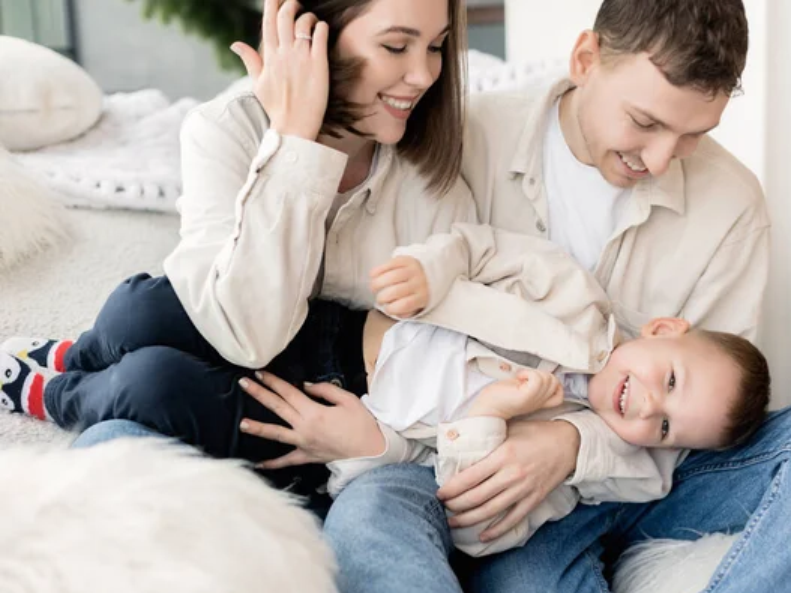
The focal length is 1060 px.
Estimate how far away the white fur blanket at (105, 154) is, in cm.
199.0
